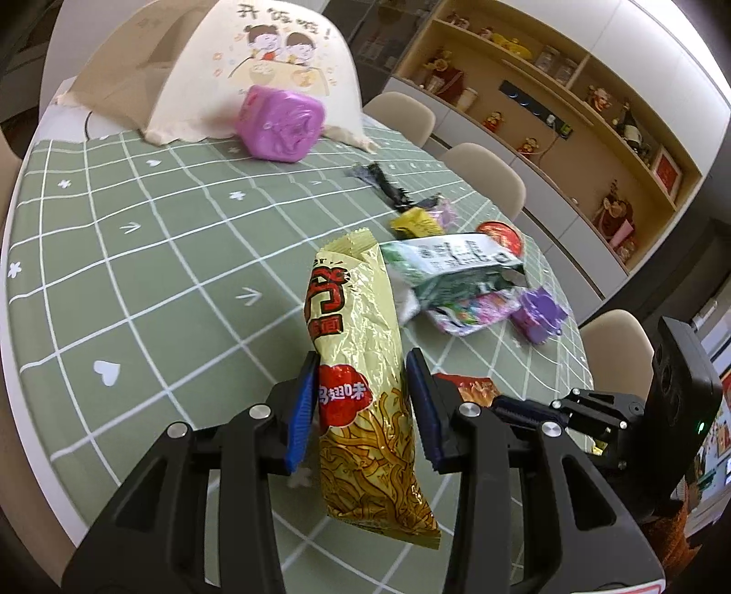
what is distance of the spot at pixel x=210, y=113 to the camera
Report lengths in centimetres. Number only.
25.9
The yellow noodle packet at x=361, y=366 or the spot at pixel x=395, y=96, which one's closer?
yellow noodle packet at x=361, y=366
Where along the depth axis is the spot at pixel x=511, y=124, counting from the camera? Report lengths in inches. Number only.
48.5
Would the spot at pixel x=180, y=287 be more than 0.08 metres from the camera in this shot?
yes
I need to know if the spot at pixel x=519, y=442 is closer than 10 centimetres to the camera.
yes
